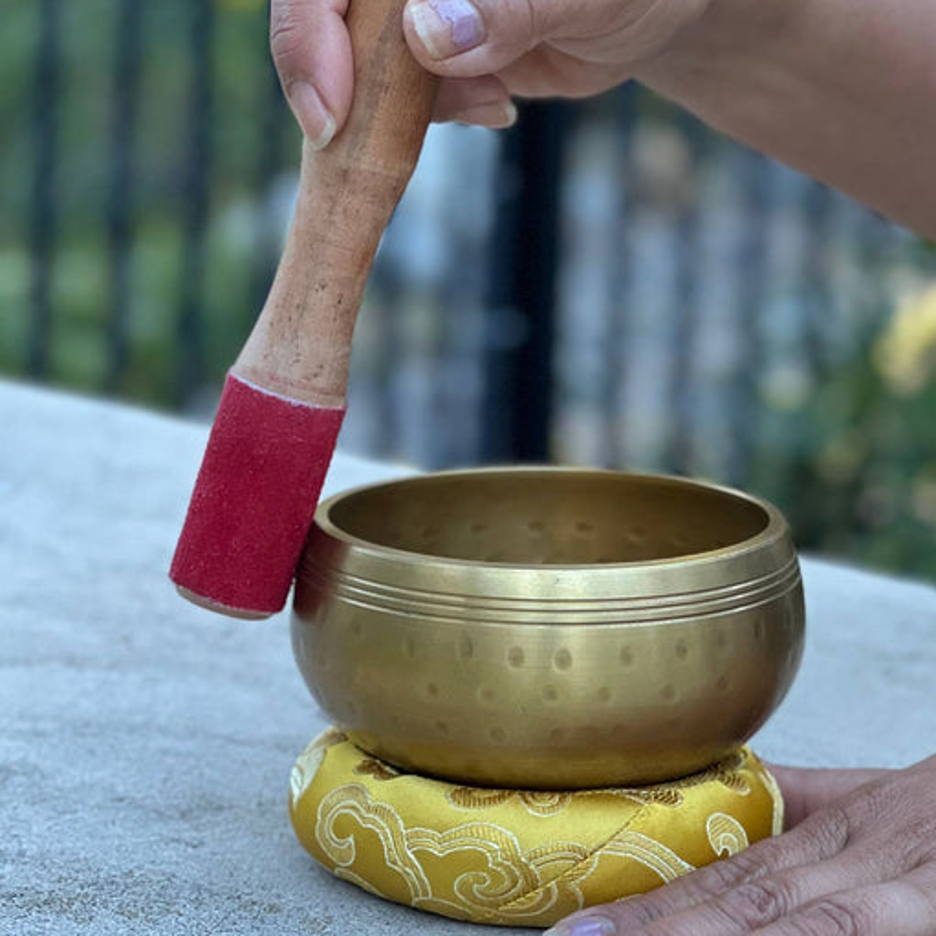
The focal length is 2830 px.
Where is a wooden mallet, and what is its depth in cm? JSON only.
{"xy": [314, 303], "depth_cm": 69.3}
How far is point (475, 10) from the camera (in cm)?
68.3
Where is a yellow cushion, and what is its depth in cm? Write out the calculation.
Pixel: (517, 832)
Endpoints: (297, 832), (777, 832)
Size in pixels = 777 - 297 = 480 px
Actual size: about 11.6 cm
Distance from the camera = focal length * actual size / size in pixels = 2830 * 11.6 / 480 = 68.4 cm
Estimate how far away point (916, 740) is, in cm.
82.8
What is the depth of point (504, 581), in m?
0.66
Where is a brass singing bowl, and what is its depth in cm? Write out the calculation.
Pixel: (548, 625)
Endpoints: (295, 621), (801, 625)
Size in pixels = sqrt((801 - 295)^2 + (625 - 621)^2) = 506 px
Actual size: about 12.1 cm
Distance from the camera = focal length * actual size / size in pixels = 2830 * 12.1 / 506 = 67.7 cm
